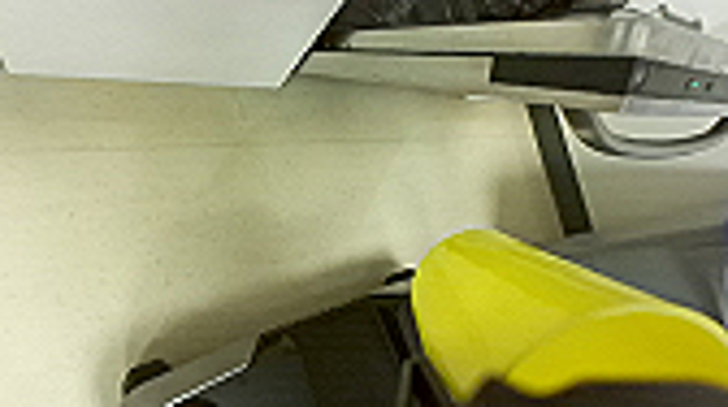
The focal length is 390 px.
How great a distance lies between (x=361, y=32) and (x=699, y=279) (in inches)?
32.25

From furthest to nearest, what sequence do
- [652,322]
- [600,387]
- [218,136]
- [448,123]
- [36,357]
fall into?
1. [448,123]
2. [218,136]
3. [36,357]
4. [652,322]
5. [600,387]

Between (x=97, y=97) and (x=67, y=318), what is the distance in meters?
0.42

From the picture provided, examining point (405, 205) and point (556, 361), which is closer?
point (556, 361)

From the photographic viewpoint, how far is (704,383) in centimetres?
11.7

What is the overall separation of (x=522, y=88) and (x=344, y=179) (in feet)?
2.21

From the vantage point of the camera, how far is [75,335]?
686mm

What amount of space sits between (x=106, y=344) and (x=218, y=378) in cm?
31.8

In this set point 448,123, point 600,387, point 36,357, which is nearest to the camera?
point 600,387

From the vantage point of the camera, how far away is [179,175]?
0.82 m

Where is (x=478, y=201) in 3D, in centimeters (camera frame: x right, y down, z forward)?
(38.1, -0.8, 130.4)

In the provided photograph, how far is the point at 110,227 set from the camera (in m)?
0.74

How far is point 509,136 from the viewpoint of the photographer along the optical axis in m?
1.48

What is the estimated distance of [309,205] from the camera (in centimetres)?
96.7

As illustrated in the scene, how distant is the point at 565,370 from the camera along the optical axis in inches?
5.87

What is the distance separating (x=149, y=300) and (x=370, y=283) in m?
0.50

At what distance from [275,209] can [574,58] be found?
0.70m

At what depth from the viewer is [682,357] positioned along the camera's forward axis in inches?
5.36

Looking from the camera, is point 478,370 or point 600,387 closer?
point 600,387

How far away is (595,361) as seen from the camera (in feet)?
0.51

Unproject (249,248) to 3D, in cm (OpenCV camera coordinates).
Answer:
(-25.3, 10.0, 86.7)

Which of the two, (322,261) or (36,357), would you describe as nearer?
(36,357)

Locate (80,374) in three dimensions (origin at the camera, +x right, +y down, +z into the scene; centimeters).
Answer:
(-49.0, 29.6, 67.8)
